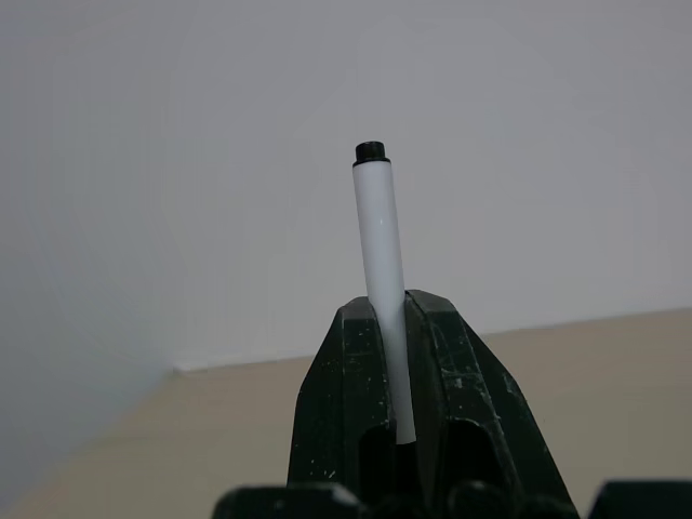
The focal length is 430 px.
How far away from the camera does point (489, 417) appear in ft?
0.20

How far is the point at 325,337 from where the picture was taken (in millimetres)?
76

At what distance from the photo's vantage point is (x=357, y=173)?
0.09 m

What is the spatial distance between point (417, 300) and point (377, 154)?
0.03m

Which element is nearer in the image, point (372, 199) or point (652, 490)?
point (652, 490)

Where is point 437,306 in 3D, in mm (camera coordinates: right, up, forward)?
(17, -8, 81)

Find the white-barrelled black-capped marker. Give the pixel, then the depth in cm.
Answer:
[382,280], 9.1 cm

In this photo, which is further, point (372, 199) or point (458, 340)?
point (372, 199)

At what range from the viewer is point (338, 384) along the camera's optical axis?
6.5cm

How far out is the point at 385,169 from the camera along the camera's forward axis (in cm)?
9.2

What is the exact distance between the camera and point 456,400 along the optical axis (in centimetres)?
6.2

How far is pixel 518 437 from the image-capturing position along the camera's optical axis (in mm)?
58

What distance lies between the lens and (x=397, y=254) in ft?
0.30

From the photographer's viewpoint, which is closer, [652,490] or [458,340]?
[652,490]

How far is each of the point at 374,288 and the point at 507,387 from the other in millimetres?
36

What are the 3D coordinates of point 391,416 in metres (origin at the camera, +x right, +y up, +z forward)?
(0.006, -0.022, 0.060)
